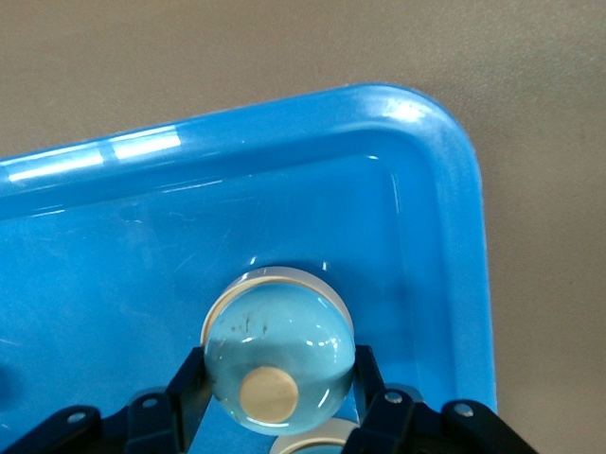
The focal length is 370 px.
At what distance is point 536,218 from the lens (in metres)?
0.150

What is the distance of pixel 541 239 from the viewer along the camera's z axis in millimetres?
152

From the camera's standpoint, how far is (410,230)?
0.490 ft

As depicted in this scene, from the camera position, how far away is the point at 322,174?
15.0cm

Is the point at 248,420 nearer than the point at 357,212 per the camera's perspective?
Yes

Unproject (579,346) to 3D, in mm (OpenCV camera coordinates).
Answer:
(122, 53, 162)

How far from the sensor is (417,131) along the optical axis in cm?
11.5

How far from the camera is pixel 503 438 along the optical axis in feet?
0.303

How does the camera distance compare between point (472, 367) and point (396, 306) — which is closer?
point (472, 367)

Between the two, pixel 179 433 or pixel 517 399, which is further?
pixel 517 399

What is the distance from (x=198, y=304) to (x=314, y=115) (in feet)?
0.345

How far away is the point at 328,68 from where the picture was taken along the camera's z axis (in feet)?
0.469

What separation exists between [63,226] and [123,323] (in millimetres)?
53

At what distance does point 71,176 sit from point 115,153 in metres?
0.020

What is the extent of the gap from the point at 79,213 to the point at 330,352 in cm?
12.9

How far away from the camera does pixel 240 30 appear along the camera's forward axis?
0.142 m

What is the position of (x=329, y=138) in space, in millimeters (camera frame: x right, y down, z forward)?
(8, -30, 122)
